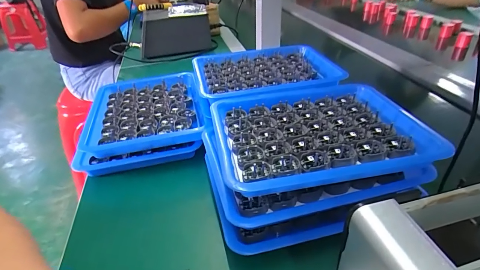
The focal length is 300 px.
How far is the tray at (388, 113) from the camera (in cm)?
32.8
